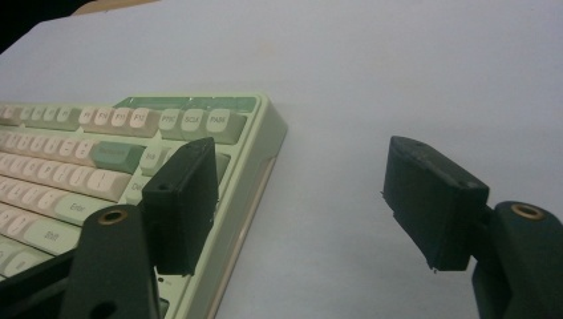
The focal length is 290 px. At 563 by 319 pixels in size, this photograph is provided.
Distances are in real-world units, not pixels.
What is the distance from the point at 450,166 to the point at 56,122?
27.0 cm

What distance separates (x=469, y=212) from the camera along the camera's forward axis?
71 millimetres

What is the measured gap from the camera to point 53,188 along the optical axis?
0.196 meters

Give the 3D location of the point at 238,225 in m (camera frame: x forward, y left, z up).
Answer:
(0.153, 0.023, -0.035)

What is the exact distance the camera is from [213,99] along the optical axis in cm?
18.8

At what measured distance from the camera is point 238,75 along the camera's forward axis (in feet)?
0.823

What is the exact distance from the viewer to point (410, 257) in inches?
5.12

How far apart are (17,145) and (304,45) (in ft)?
0.805

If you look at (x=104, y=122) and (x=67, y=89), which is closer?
(x=104, y=122)

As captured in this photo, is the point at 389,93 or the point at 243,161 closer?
the point at 243,161

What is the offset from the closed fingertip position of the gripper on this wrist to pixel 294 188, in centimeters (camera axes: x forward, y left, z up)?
(5.8, 0.1, -1.0)

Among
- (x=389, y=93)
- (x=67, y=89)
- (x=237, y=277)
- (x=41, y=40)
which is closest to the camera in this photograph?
(x=237, y=277)

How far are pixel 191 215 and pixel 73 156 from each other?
0.167 metres

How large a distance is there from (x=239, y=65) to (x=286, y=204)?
148 mm

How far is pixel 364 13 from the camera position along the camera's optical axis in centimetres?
24.5

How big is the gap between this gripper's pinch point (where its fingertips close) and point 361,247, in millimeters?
54

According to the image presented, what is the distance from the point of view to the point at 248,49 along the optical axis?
0.269 meters

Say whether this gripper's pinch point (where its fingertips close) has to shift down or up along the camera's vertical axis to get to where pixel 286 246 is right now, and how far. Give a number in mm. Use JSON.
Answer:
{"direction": "down", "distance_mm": 39}

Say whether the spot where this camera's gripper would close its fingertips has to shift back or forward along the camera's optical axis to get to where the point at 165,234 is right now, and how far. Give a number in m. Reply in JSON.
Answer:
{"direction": "back", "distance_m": 0.039}

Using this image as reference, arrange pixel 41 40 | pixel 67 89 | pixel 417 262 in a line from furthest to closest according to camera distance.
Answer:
pixel 41 40 > pixel 67 89 > pixel 417 262

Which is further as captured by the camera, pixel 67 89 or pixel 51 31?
pixel 51 31

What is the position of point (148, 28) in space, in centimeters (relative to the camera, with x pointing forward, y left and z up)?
(37.6, 17.4, 17.1)

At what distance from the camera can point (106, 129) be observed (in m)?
0.202

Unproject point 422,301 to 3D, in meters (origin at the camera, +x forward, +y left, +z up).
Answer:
(0.118, -0.058, -0.058)

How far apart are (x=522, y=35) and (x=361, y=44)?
9.9cm

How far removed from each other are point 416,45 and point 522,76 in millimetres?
67

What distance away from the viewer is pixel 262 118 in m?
0.168
